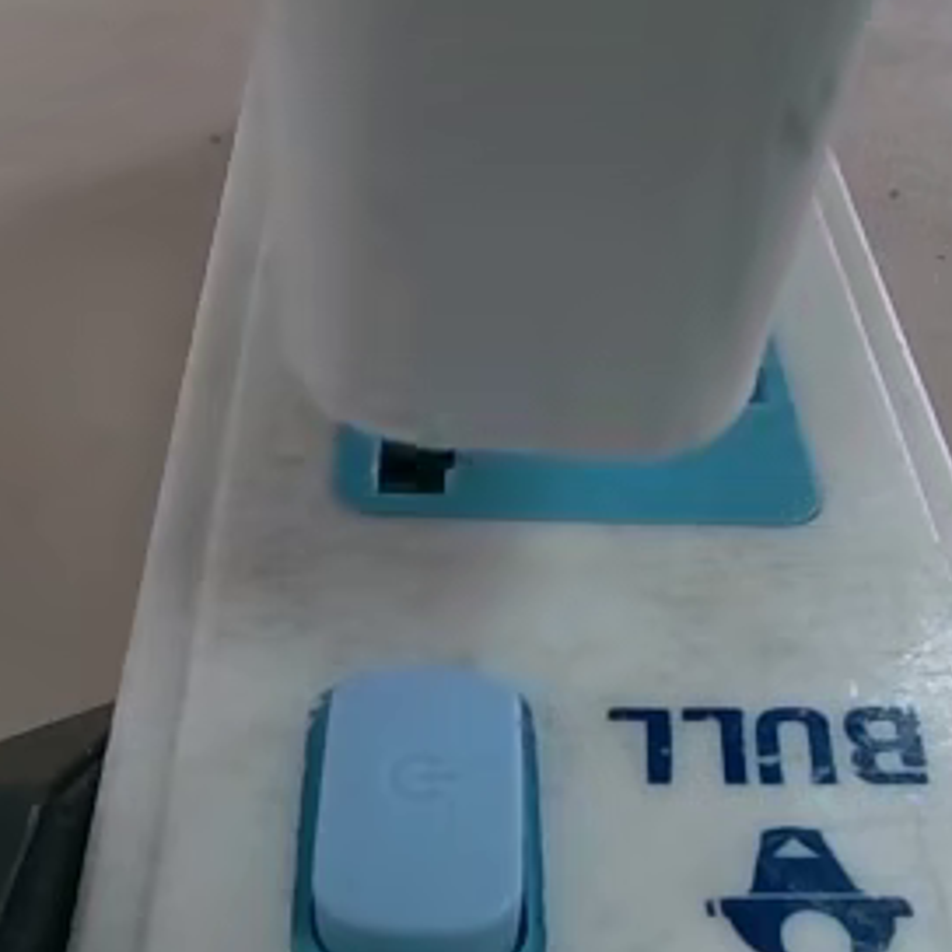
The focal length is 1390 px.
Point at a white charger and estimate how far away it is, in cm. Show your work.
Location: (561, 113)
Endpoints: (271, 127), (824, 127)
Size in the image = 824 - 271 = 553 px
Real size: about 2.5 cm
Depth = focal length * real size / size in the image = 1390 * 2.5 / 553 = 6.3 cm
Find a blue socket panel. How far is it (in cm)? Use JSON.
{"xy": [771, 467], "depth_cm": 10.0}
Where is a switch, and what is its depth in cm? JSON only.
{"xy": [418, 827], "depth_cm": 7.4}
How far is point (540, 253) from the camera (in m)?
0.067
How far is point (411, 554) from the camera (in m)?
0.092
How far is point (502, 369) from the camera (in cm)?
7.5
